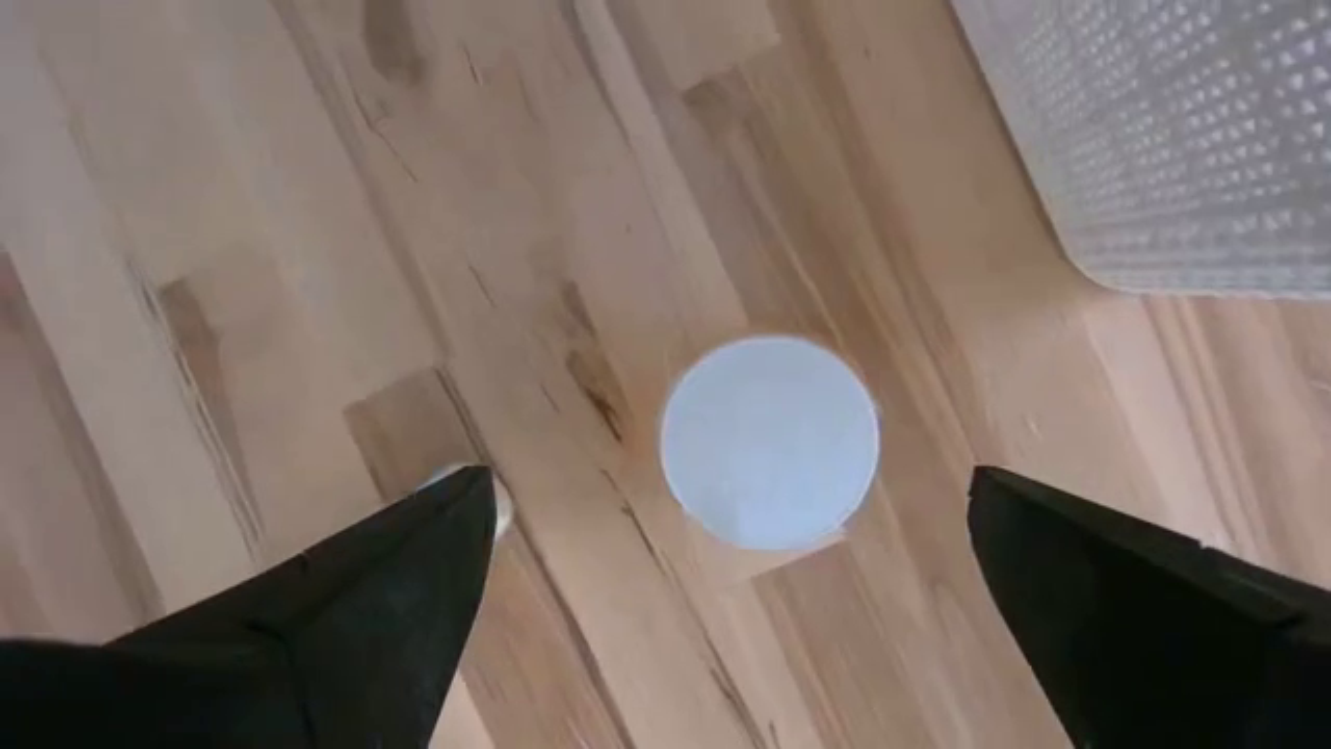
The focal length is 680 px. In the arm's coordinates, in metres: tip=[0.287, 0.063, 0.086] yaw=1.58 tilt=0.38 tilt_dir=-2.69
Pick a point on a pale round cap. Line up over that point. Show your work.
Pale round cap: at (770, 442)
Where the gripper would land: (754, 463)
Error right in the picture ~ 0.003 m
Error up in the picture ~ 0.005 m
Picture right, in the arm's axes = (cos(yaw), sin(yaw)) = (cos(1.58), sin(1.58)) = (-0.009, 1.000)
Picture up, in the arm's axes = (-sin(yaw), cos(yaw)) = (-1.000, -0.009)
Move = error right * picture right + error up * picture up = 0.003 * (-0.009, 1.000) + 0.005 * (-1.000, -0.009) = (-0.005, 0.003) m
Goal = tip + move = (0.287, 0.063) + (-0.005, 0.003) = (0.282, 0.066) m
Distance to move = sqrt((-0.005)**2 + 0.003**2) = 0.006 m
Lined up already (within 0.02 m)? 0.006 < 0.02, so yes
